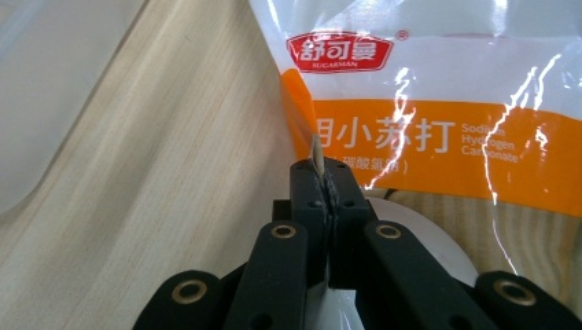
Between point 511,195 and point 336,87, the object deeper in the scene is point 336,87.
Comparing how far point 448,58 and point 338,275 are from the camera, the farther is point 448,58.
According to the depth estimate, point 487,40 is 4.2 inches from the camera.
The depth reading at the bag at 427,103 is 3.8 inches.
